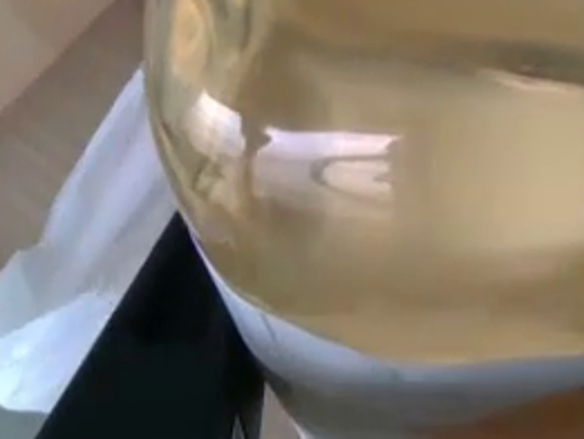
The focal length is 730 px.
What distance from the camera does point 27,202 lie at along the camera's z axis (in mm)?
751

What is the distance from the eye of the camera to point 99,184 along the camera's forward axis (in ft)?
1.895

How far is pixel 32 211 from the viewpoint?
2.417 feet

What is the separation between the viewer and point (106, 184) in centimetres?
57.8

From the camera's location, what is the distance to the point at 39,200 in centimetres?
74.1

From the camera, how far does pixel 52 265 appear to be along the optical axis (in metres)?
0.565

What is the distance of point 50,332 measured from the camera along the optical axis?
464mm

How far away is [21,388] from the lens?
19.25 inches
